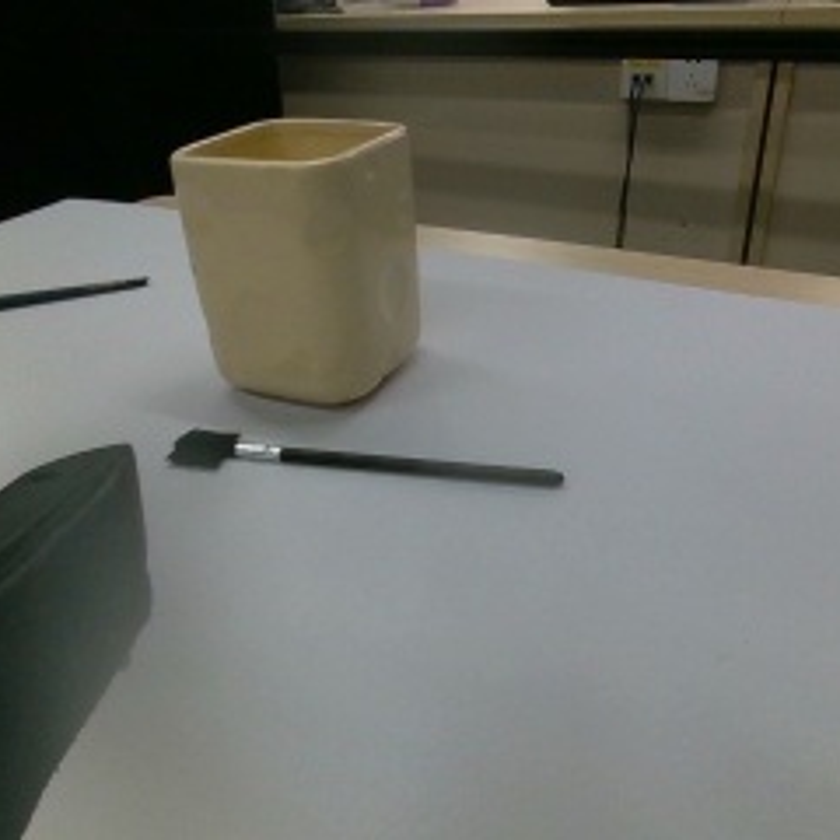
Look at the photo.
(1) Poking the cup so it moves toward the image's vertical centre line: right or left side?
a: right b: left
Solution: b
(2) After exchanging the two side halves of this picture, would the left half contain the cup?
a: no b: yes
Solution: a
